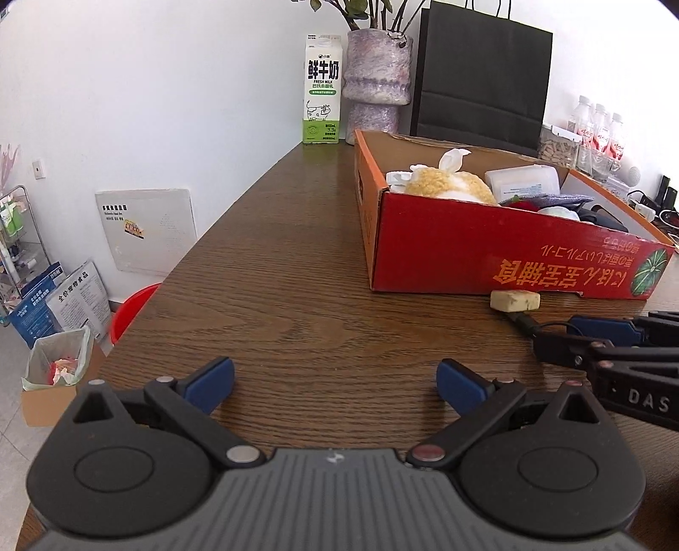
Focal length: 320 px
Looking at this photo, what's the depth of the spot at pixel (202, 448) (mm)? Estimated at 61 millimetres.
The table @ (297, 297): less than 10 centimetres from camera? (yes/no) no
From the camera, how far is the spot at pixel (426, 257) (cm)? 19.1 centimetres, roughly.
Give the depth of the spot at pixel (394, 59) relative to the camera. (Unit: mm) Looks like 455 millimetres.
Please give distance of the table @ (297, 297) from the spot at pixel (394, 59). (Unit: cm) I'd say 49.6 centimetres.
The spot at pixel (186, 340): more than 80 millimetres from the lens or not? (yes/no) yes
